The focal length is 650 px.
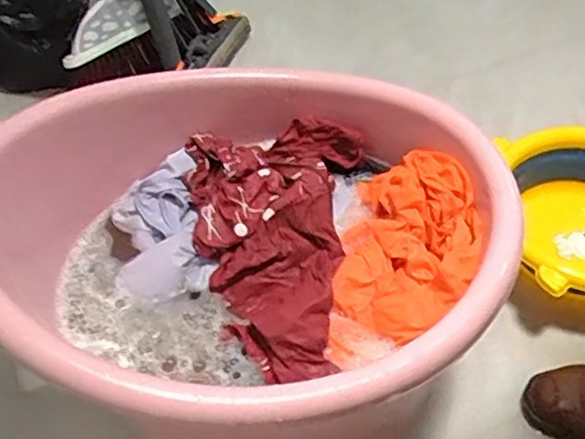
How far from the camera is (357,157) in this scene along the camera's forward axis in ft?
2.589

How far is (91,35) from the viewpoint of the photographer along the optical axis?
43.66 inches

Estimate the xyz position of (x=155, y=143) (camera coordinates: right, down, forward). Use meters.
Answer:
(-0.159, -0.088, 0.760)

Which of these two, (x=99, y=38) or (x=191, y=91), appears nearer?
(x=191, y=91)

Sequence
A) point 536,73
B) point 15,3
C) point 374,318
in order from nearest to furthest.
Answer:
point 374,318
point 15,3
point 536,73

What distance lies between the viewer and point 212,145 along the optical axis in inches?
30.65

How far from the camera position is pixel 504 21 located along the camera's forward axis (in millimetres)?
1281

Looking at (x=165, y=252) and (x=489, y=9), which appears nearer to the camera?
(x=165, y=252)

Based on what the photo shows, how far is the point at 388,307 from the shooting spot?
655 mm

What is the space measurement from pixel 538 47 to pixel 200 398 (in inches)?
39.68

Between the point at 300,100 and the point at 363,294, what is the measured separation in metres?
0.265

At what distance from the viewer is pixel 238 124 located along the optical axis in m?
0.789

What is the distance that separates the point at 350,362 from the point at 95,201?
0.345m

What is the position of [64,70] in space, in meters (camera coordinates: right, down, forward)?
(-0.393, -0.257, 1.124)

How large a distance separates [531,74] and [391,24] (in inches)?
11.24

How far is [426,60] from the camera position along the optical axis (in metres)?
1.245

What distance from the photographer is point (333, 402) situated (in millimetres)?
511

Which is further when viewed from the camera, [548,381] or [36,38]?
[36,38]

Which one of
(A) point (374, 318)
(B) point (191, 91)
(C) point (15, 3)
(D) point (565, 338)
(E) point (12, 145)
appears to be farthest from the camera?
(C) point (15, 3)

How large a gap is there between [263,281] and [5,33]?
0.667 meters

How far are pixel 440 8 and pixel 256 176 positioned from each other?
788 millimetres

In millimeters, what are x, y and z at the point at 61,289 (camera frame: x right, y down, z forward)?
(-246, 74, 697)

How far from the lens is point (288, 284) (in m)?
0.678
